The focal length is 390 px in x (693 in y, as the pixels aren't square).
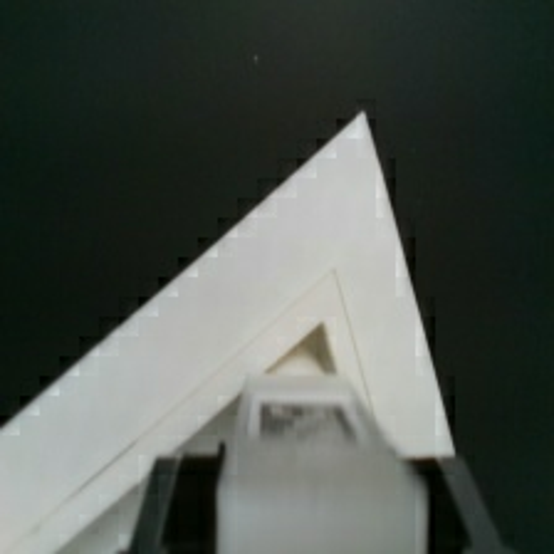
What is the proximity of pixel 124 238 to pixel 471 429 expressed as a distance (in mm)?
140

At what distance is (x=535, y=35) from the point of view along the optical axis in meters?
0.147

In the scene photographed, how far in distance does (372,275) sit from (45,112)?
0.120 m

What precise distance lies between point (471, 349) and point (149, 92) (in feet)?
0.440

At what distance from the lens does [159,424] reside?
0.122 m

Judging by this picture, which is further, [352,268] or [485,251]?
[485,251]

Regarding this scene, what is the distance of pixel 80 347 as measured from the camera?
0.147m

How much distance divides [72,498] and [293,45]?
11.3 cm

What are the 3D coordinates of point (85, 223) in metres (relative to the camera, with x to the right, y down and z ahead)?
(-0.072, -0.010, 0.145)

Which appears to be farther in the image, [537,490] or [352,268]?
[537,490]

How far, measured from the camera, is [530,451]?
0.515 ft

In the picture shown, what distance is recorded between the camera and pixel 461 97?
0.147 metres

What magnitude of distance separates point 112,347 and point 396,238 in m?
0.089

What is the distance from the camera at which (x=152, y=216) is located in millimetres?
146

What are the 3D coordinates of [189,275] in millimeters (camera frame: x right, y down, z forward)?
(-28, 1, 120)

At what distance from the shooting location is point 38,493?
4.78 inches

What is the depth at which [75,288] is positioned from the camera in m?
0.146

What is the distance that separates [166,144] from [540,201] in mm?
142

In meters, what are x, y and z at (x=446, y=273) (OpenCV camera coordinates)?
(0.064, 0.000, 0.151)

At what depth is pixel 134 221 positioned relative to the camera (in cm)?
14.5

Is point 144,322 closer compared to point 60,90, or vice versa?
point 144,322
